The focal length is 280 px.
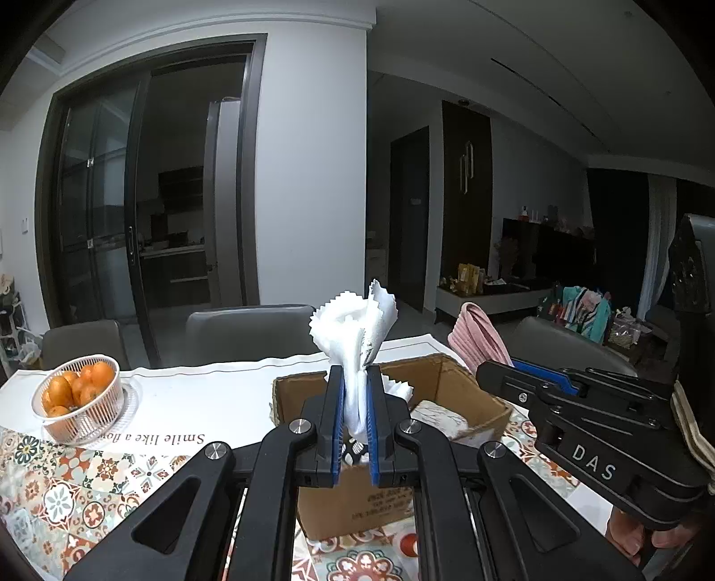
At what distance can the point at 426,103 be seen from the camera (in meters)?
2.27

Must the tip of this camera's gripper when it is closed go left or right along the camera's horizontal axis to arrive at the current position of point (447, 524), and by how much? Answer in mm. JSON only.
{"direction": "right", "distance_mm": 20}

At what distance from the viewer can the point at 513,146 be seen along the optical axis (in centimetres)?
245.8

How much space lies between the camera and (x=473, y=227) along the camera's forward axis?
2.55m

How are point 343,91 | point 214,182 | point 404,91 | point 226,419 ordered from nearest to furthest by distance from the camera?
1. point 226,419
2. point 343,91
3. point 214,182
4. point 404,91

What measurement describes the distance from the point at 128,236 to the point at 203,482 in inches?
65.47

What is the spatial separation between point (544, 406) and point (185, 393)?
60.1 centimetres

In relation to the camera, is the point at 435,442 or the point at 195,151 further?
the point at 195,151

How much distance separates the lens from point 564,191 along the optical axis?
2934 mm

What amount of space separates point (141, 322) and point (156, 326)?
5.040ft

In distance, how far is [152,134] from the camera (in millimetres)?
2256

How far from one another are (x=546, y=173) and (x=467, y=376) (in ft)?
12.82

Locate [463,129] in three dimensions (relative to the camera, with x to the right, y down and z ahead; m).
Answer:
(1.110, -1.765, 2.218)

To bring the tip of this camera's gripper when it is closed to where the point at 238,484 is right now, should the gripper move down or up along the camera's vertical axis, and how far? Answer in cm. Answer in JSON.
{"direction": "down", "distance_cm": 1.8}

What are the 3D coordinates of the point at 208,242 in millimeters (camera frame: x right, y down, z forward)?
(-866, -363, 1445)

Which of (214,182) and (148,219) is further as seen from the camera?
(148,219)

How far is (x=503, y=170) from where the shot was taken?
98.83 inches

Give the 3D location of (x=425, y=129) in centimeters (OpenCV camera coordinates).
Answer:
(76.9, -187.1, 245.5)

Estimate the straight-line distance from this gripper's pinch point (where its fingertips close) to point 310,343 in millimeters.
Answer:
572

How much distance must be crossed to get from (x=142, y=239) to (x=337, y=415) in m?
4.01

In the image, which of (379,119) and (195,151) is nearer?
(195,151)

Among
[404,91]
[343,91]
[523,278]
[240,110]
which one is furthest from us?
[523,278]

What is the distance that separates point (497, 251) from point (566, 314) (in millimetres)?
1723

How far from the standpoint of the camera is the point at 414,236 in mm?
3069

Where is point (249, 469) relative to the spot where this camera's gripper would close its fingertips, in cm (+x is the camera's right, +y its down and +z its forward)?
(-2.9, 1.2, -6.7)

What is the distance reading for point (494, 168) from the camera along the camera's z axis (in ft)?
8.10

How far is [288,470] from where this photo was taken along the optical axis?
6.1 centimetres
